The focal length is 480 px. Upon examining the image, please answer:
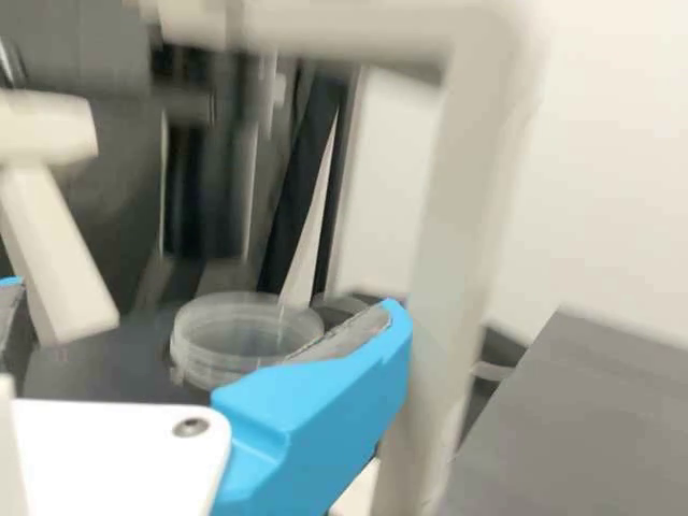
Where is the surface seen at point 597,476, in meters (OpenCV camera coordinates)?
(0.156, 0.135, 0.300)

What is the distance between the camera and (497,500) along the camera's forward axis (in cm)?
26.4

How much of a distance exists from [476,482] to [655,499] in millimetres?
110

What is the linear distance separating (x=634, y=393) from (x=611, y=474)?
15.2 cm

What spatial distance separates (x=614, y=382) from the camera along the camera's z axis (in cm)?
44.5

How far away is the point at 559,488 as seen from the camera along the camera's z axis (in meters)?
0.282

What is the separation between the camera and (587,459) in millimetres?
317

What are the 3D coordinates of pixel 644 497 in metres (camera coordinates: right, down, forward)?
(0.178, 0.142, 0.287)

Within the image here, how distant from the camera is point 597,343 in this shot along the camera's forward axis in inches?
21.25

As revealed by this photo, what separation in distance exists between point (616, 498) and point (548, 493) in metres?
0.043

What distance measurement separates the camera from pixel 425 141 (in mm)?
1070

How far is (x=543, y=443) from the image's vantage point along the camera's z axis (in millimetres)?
326

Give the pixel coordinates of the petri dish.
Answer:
(231, 337)

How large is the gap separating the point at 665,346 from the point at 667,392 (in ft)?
0.508

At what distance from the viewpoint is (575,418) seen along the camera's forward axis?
14.43 inches
